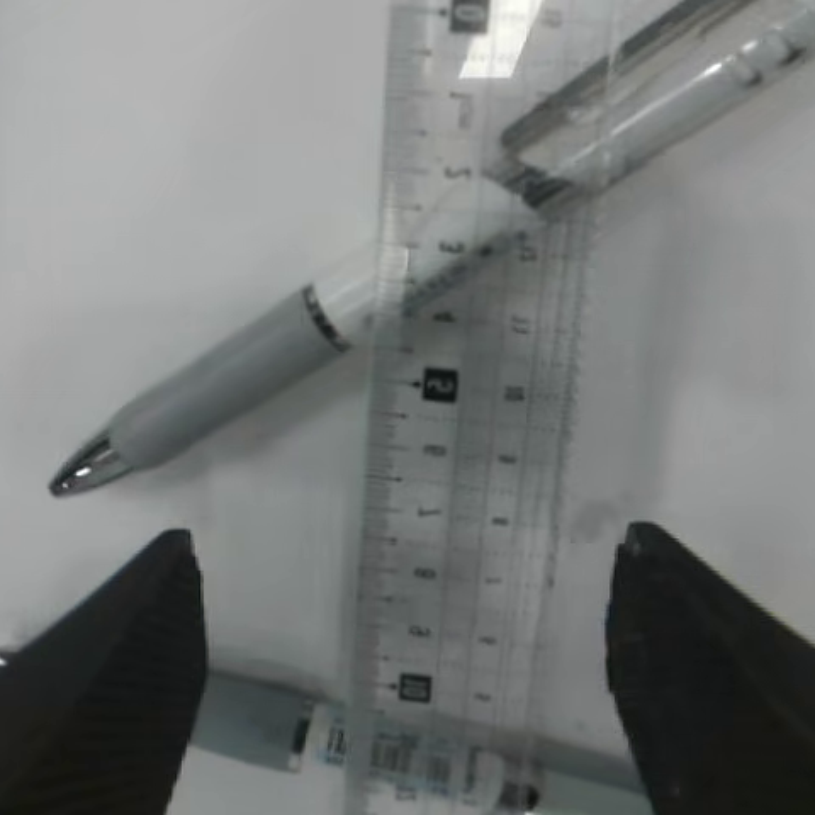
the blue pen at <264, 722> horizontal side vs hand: left
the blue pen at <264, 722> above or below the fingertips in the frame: below
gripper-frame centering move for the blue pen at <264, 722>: 2.3 cm left, 3.9 cm down
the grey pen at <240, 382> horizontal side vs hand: left
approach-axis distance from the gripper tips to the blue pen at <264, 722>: 0.5 cm
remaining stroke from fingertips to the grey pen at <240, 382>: 1.5 cm
